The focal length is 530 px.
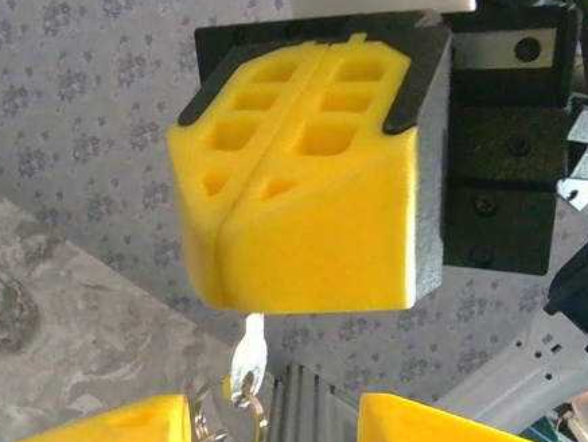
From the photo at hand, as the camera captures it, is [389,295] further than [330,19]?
No

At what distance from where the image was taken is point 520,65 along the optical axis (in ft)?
0.440

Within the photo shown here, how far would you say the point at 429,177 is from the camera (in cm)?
10.2

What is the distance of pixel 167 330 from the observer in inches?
26.44

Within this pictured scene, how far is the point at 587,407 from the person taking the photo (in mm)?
1231

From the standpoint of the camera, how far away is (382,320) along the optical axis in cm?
78.2

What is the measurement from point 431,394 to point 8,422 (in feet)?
1.970

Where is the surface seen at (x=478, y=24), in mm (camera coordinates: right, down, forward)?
(47, -50, 137)

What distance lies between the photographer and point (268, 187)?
8.7 cm

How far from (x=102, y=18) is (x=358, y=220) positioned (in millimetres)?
686

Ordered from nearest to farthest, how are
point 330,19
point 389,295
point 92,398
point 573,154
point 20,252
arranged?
point 389,295 < point 330,19 < point 573,154 < point 92,398 < point 20,252

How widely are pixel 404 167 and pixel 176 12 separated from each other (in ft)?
2.132

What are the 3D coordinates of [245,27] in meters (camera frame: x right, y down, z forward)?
(-0.014, -0.054, 0.148)

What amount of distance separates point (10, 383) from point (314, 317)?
432 mm

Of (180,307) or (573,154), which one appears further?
(180,307)

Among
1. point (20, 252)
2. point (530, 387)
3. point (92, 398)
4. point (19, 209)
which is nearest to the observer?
point (530, 387)

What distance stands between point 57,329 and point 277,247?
1.785 ft

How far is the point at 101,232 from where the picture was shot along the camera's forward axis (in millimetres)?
761

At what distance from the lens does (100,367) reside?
549mm

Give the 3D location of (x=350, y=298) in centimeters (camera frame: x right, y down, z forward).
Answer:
(1.0, 1.3, 9.2)

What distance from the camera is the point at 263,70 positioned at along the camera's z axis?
11.9 cm

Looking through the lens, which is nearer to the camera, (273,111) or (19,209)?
(273,111)

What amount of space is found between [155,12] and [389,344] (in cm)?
56.4
